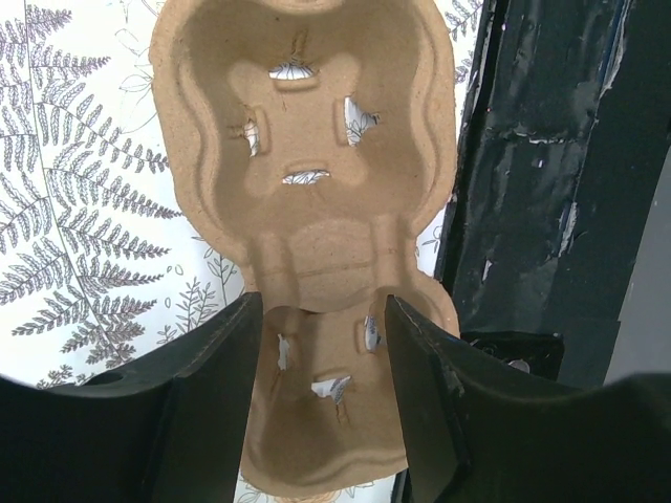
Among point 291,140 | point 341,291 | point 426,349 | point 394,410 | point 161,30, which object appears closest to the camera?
point 426,349

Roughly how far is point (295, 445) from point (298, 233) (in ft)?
0.34

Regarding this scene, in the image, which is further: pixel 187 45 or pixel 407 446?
pixel 187 45

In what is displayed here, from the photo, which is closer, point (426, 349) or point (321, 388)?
point (426, 349)

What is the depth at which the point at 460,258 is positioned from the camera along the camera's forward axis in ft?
0.74

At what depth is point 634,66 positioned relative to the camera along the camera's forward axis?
0.21 m

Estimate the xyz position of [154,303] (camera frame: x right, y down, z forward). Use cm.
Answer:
(-8.0, 2.2, 19.0)

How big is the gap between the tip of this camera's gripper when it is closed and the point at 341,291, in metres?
0.01

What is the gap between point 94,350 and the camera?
0.624ft

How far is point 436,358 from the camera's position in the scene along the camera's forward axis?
0.289 ft

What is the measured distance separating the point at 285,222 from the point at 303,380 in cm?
9.4

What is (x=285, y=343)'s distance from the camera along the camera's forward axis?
0.684ft

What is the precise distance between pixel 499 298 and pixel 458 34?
141 millimetres

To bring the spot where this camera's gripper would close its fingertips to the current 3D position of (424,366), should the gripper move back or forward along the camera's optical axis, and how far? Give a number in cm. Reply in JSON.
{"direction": "back", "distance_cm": 6.0}

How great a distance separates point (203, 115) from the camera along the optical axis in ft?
0.45

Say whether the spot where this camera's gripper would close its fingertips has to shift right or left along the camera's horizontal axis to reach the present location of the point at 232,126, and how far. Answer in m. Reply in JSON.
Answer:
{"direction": "left", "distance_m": 0.035}

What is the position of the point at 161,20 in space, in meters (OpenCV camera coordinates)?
(-0.051, -0.073, 0.126)

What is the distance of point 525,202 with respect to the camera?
0.733 ft

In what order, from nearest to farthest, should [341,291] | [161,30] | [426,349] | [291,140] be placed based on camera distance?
[426,349] < [161,30] < [341,291] < [291,140]

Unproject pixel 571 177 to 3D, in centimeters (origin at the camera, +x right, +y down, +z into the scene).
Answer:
(13.5, -4.3, 22.4)

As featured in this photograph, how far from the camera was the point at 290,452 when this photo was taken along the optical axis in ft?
0.61

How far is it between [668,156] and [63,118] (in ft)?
1.02

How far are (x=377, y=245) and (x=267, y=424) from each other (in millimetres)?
91

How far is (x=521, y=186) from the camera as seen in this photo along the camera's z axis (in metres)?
0.22

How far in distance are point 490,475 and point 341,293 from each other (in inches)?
4.11

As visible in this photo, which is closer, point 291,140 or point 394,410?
point 291,140

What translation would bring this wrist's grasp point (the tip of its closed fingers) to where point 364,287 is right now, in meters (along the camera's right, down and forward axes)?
(0.016, -0.005, 0.014)
